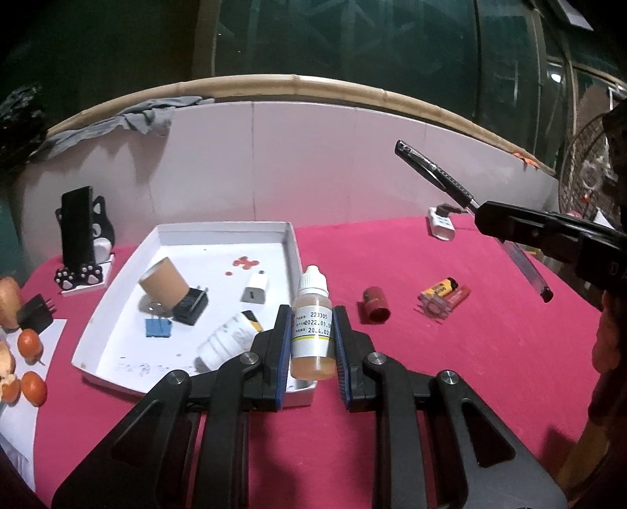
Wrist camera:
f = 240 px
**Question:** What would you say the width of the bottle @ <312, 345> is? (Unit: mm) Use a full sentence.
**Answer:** The span of the bottle @ <312, 345> from edge to edge is 17 mm.

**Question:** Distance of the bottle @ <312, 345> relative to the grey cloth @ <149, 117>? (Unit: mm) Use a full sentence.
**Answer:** Measured in 3D, the distance from the grey cloth @ <149, 117> to the bottle @ <312, 345> is 417 mm.

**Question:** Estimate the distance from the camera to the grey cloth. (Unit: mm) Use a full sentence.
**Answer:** Relative to the camera, the grey cloth sits at a depth of 281 mm.

